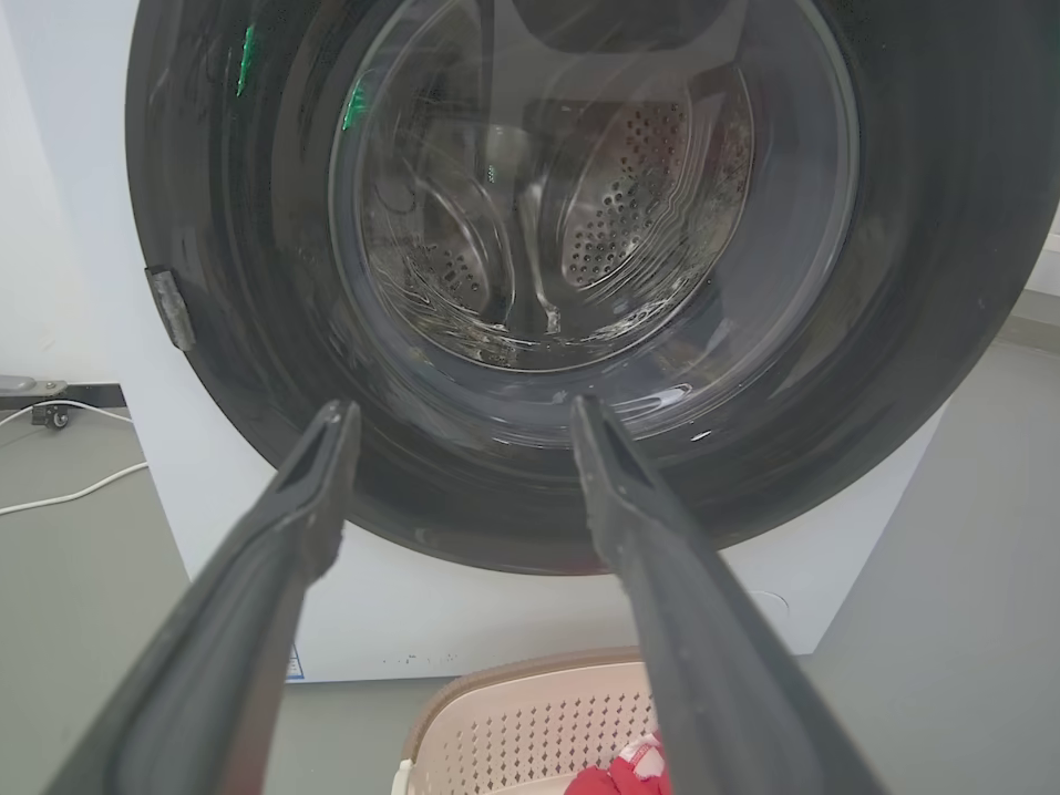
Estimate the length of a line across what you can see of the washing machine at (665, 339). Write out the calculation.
Physical size ≈ 55.2 cm
Edge pixels: (102, 339), (990, 339)
Size in pixels = 990 - 102 = 888 px
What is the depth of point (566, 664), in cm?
44.7
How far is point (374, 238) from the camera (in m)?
0.35
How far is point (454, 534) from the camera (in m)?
0.40
